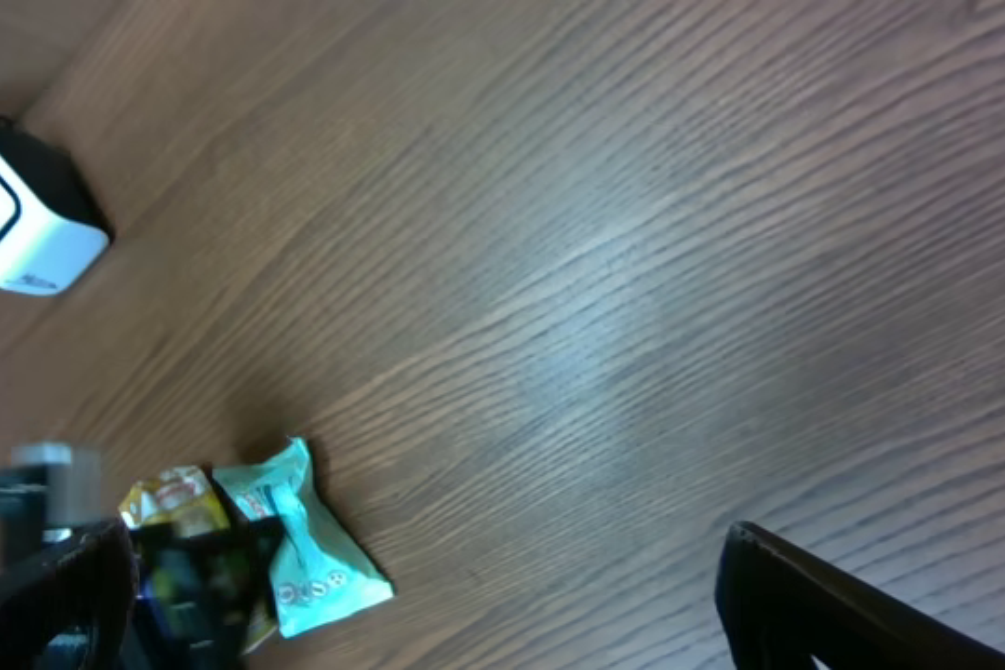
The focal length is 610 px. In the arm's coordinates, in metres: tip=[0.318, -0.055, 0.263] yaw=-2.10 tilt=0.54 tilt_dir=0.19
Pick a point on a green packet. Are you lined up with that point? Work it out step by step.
Green packet: at (326, 579)
Going straight down, the gripper lands at: (599, 378)
Gap right in the image ~ -0.167 m
Gap up in the image ~ -0.136 m
Image right, in the arm's axes = (cos(yaw), sin(yaw)) = (cos(-2.10), sin(-2.10)) = (-0.505, -0.863)
Image up, in the arm's axes = (-sin(yaw), cos(yaw)) = (0.863, -0.505)
Move = gap right * image right + gap up * image up = -0.167 * (-0.505, -0.863) + (-0.136) * (0.863, -0.505) = (-0.033, 0.213) m
Target = tip + move = (0.318, -0.055) + (-0.033, 0.213) = (0.285, 0.158) m
Distance to move = sqrt((-0.033)**2 + 0.213**2) = 0.216 m
Lined up (within 0.02 m)? 0.216 >= 0.02, so no
